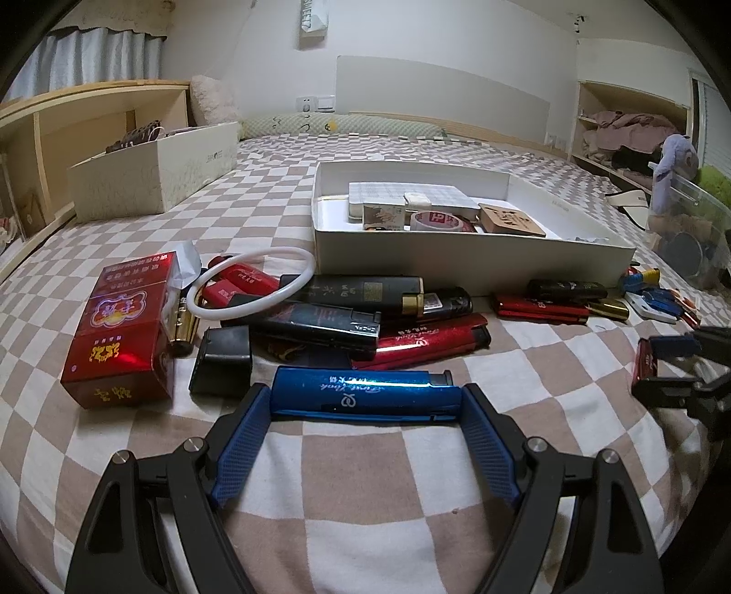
(1) What's the camera's distance to the surface at (421, 458)?
Solution: 9.4 centimeters
(2) distance camera the surface at (213, 500)
Solution: 5.5 centimeters
(3) Measure the straight-line distance from the surface at (506, 369) to the surface at (269, 517).
Solution: 12.8 centimeters
(4) The surface at (405, 153) is further than the surface at (535, 344) by how much?
Solution: 52.2 centimeters
(5) Which object lies further away from the lens, the surface at (315, 372) or the surface at (269, 517)?
Solution: the surface at (315, 372)
